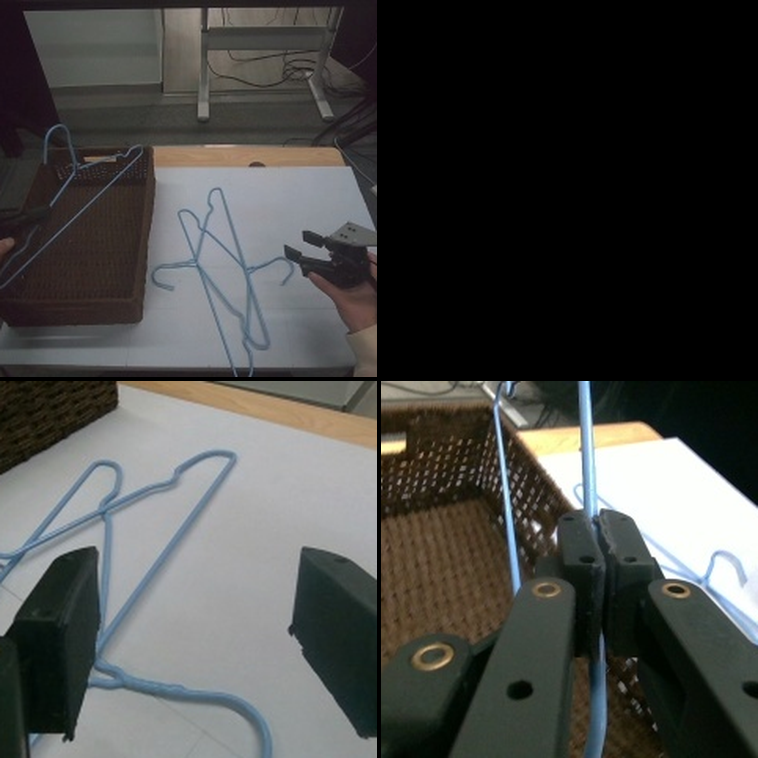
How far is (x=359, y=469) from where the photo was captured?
35.2 centimetres

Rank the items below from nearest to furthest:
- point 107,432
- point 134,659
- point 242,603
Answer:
point 134,659 → point 242,603 → point 107,432

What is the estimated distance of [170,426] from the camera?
0.416 m

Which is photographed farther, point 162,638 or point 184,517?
point 184,517

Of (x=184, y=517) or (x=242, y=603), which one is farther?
(x=184, y=517)

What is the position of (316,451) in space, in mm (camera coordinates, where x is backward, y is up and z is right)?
(-374, 107, 115)

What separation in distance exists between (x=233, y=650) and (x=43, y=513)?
0.193 m

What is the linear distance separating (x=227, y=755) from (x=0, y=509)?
26.1 cm

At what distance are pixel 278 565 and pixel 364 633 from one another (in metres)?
0.202

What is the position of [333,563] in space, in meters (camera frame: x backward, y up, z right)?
(-0.094, 0.001, 0.032)

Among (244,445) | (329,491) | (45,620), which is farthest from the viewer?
(244,445)

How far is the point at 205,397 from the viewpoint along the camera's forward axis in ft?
1.667

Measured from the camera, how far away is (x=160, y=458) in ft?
1.228

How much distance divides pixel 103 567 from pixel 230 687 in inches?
4.68

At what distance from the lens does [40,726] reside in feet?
0.245

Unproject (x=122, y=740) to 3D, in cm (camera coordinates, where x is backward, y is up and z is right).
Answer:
(-20.1, -8.4, -3.2)

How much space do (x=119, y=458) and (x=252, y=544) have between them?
6.42 inches

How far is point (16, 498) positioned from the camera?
34.1 centimetres

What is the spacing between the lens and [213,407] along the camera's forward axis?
44.1cm

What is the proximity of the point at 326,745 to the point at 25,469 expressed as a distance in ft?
1.081

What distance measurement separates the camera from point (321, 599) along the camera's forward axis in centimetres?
9.2

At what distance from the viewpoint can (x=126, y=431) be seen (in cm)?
41.3
